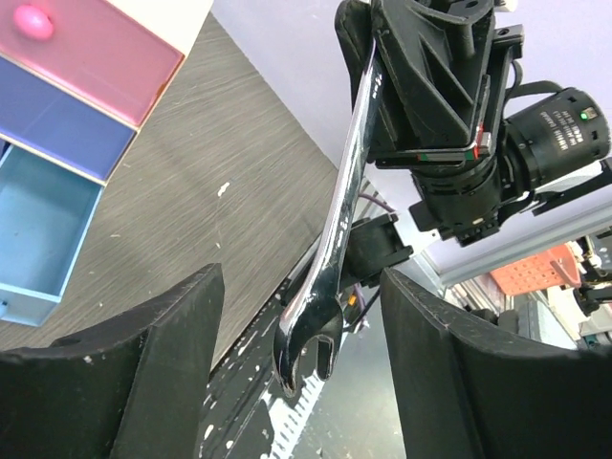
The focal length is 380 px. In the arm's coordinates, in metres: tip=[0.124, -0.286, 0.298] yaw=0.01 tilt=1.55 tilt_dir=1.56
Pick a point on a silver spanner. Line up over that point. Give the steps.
Silver spanner: at (313, 315)
Going straight down, the gripper lands at: (300, 273)
Error right in the picture ~ -0.003 m
Error up in the picture ~ -0.022 m
Picture right, in the arm's axes = (cos(yaw), sin(yaw)) = (cos(0.01), sin(0.01)) = (1.000, 0.010)
Picture up, in the arm's axes = (-sin(yaw), cos(yaw)) = (-0.010, 1.000)
Move = error right * picture right + error up * picture up = -0.003 * (1.000, 0.010) + (-0.022) * (-0.010, 1.000) = (-0.003, -0.022) m
New position = tip + move = (0.124, -0.286) + (-0.003, -0.022) = (0.121, -0.308) m
Distance to move = sqrt((-0.003)**2 + (-0.022)**2) = 0.022 m
Already lined up (within 0.02 m)? 0.022 >= 0.02, so no
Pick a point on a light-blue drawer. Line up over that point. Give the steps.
Light-blue drawer: at (48, 203)
Going straight down, the gripper lands at: (300, 273)
Error right in the picture ~ -0.097 m
Error up in the picture ~ 0.166 m
Picture right, in the arm's axes = (cos(yaw), sin(yaw)) = (cos(0.01), sin(0.01)) = (1.000, 0.010)
Picture up, in the arm's axes = (-sin(yaw), cos(yaw)) = (-0.010, 1.000)
Move = error right * picture right + error up * picture up = -0.097 * (1.000, 0.010) + 0.166 * (-0.010, 1.000) = (-0.099, 0.165) m
New position = tip + move = (0.124, -0.286) + (-0.099, 0.165) = (0.025, -0.121) m
Distance to move = sqrt((-0.099)**2 + 0.165**2) = 0.192 m
Already lined up (within 0.02 m)? 0.192 >= 0.02, so no
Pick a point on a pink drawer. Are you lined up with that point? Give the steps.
Pink drawer: at (98, 53)
Going straight down, the gripper lands at: (300, 273)
Error right in the picture ~ -0.105 m
Error up in the picture ~ 0.151 m
Picture right, in the arm's axes = (cos(yaw), sin(yaw)) = (cos(0.01), sin(0.01)) = (1.000, 0.010)
Picture up, in the arm's axes = (-sin(yaw), cos(yaw)) = (-0.010, 1.000)
Move = error right * picture right + error up * picture up = -0.105 * (1.000, 0.010) + 0.151 * (-0.010, 1.000) = (-0.107, 0.150) m
New position = tip + move = (0.124, -0.286) + (-0.107, 0.150) = (0.017, -0.136) m
Distance to move = sqrt((-0.107)**2 + 0.150**2) = 0.184 m
Lined up (within 0.02 m)? 0.184 >= 0.02, so no
